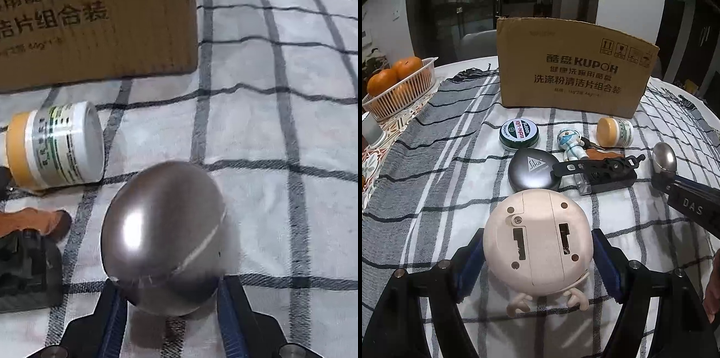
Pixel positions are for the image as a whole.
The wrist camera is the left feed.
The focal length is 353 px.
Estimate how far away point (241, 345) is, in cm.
8.2
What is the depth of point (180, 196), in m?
0.116
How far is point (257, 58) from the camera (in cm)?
21.6
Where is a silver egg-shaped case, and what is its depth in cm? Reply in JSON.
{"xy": [166, 238], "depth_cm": 10.9}
